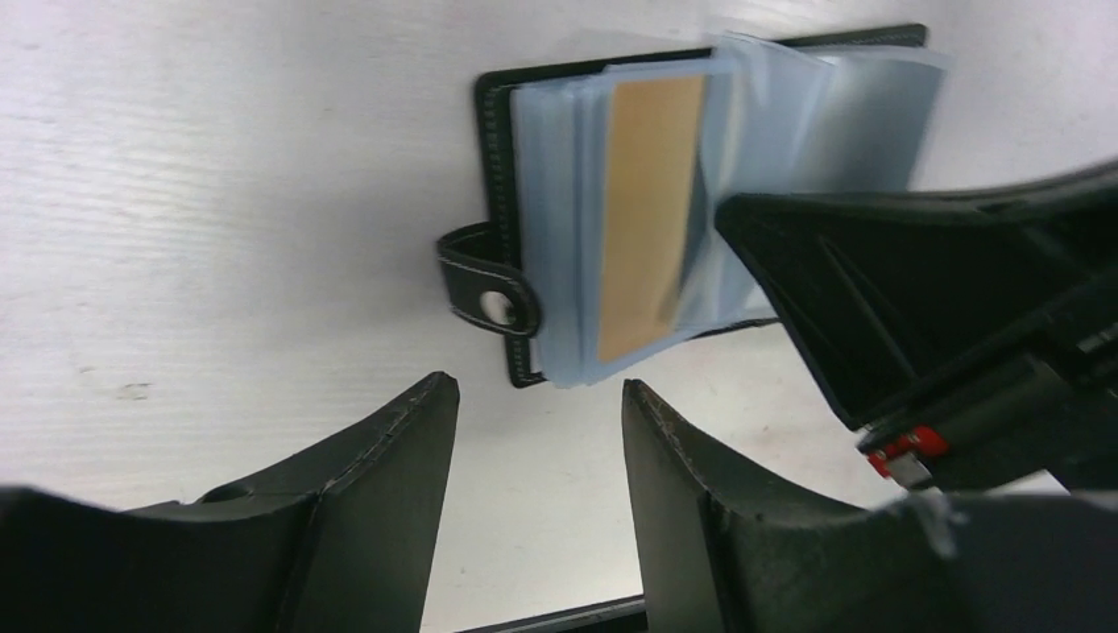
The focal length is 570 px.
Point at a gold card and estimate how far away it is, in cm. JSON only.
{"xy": [658, 104], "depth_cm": 16.3}
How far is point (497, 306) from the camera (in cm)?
15.9
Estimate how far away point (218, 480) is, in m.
0.183
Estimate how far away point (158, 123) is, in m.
0.133
